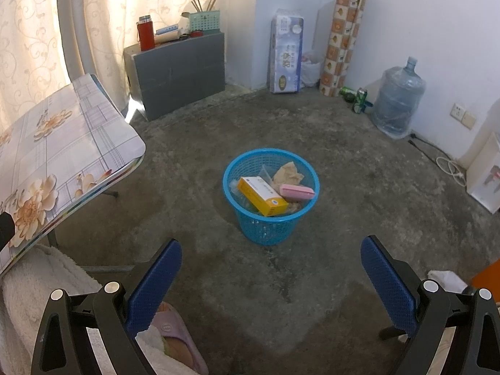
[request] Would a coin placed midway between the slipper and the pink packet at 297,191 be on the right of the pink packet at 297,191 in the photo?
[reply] no
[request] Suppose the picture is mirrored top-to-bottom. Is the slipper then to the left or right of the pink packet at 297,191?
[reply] left
